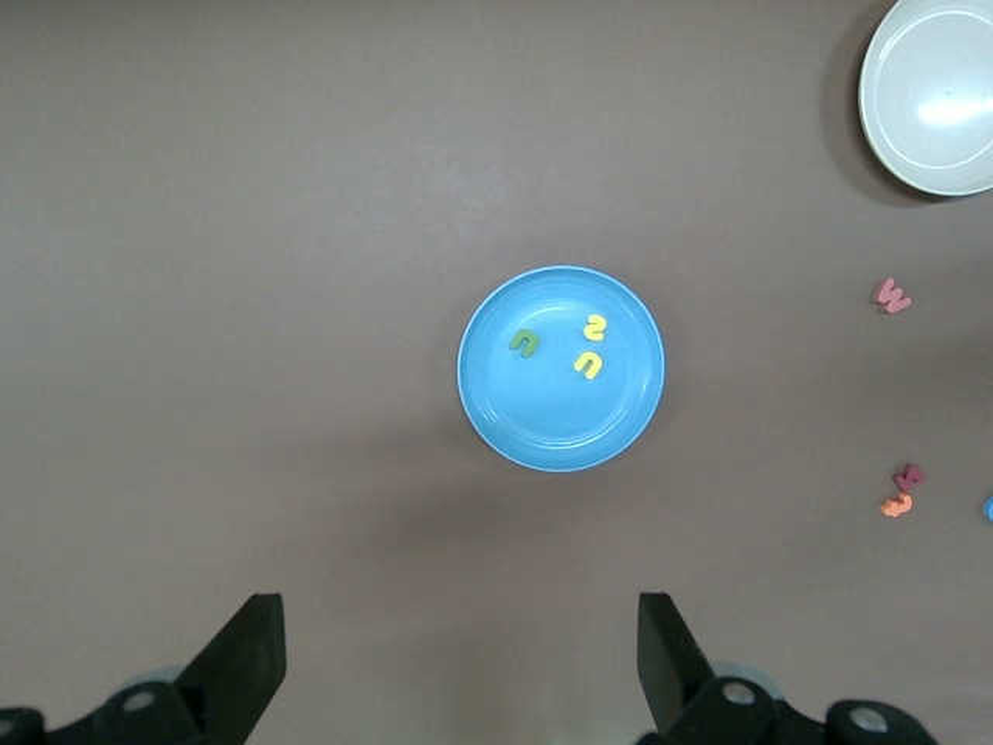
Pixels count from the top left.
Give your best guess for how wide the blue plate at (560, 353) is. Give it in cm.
Approximately 19.7 cm.
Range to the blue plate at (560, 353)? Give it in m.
Estimated at 0.587 m.
